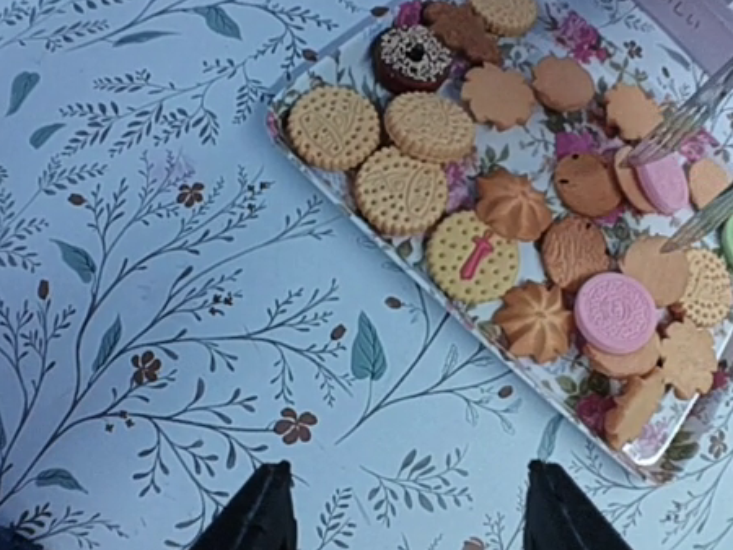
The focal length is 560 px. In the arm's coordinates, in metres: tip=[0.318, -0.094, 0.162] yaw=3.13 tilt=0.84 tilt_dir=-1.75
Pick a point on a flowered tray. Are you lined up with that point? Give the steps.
Flowered tray: pixel (579, 391)
Going straight down, the gripper lands at: (345, 447)
Gap right in the image ≈ 0.119 m
Gap up in the image ≈ 0.025 m
Image right, in the arm's axes = (cos(yaw), sin(yaw)) = (cos(3.13), sin(3.13)) = (-1.000, 0.012)
Image up, in the arm's axes = (-sin(yaw), cos(yaw)) = (-0.012, -1.000)
Move = gap right * image right + gap up * image up = 0.119 * (-1.000, 0.012) + 0.025 * (-0.012, -1.000) = (-0.119, -0.024) m
New position = tip + move = (0.318, -0.094) + (-0.119, -0.024) = (0.199, -0.118) m
Distance to move = sqrt((-0.119)^2 + (-0.024)^2) = 0.121 m
Lined up (within 0.02 m)? 0.121 >= 0.02, so no
